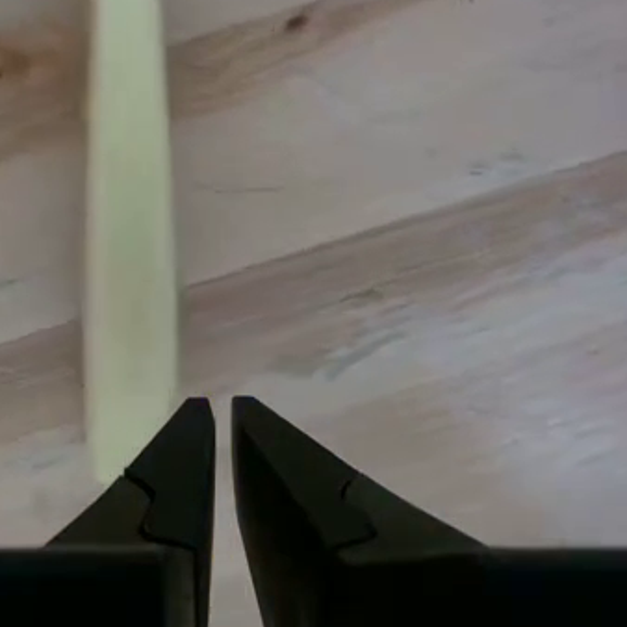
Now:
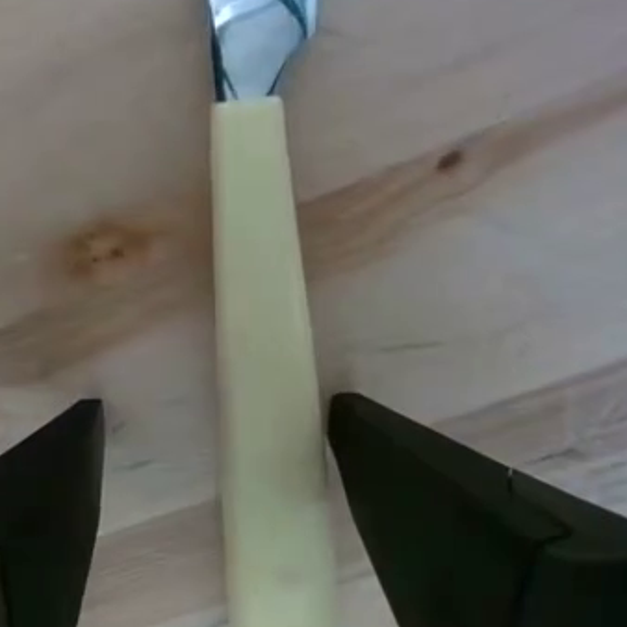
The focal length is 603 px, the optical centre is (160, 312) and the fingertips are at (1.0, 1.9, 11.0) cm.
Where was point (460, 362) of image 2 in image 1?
[282, 208]
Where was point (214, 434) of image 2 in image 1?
[75, 258]
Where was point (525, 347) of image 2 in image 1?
[333, 199]
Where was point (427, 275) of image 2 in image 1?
[265, 125]
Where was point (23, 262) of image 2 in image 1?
out of view
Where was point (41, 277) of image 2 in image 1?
out of view
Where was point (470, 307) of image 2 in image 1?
[296, 159]
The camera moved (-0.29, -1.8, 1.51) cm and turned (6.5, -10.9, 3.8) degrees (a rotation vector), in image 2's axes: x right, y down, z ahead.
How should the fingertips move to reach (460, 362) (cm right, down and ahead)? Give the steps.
In image 1: (282, 208)
Lens distortion: small
Corrected for the turn = (282, 208) rotated by (-6.5, 10.9, -3.8) degrees = (400, 261)
Disparity in y = 261 − 362 = -101 px
Pixels from centre = 261 − 312 = -51 px
Depth = (focal length × move down − pixels from centre × move ahead) ÷ disparity = (603 × (-1.8) − (-51) × 1.51) ÷ (-101) = (-1085.4 − (-77.01)) ÷ (-101) = -1008.39 ÷ (-101) = 10.0 cm
Right of the camera = (x − centre x) × depth ÷ focal length = (460 − 160) × 10.0 ÷ 603 = 5.0 cm
Down from the camera = (y − centre y) × depth ÷ focal length = (362 − 312) × 10.0 ÷ 603 = 0.8 cm
From the fingertips = (right, down, depth) − fingertips = (5.0, 0.8, 10.0) − (1.0, 1.9, 11.0) = (4.0, -1.1, -1.0) cm
Between the fingers? maybe
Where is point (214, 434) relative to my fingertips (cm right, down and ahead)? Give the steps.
In image 1: (75, 258)
Lens distortion: small
Corrected for the turn = (75, 258) rotated by (-6.5, 10.9, -3.8) degrees = (189, 329)
Disparity in y = 329 − 434 = -105 px
Pixels from centre = 329 − 312 = 17 px
Depth = (focal length × move down − pixels from centre × move ahead) ÷ disparity = (603 × (-1.8) − 17 × 1.51) ÷ (-105) = (-1085.4 − 25.67) ÷ (-105) = -1111.07 ÷ (-105) = 10.6 cm
Right of the camera = (x − centre x) × depth ÷ focal length = (214 − 160) × 10.6 ÷ 603 = 0.9 cm
Down from the camera = (y − centre y) × depth ÷ focal length = (434 − 312) × 10.6 ÷ 603 = 2.1 cm
From the fingertips = (right, down, depth) − fingertips = (0.9, 2.1, 10.6) − (1.0, 1.9, 11.0) = (-0.1, 0.2, -0.4) cm
Between the fingers? yes
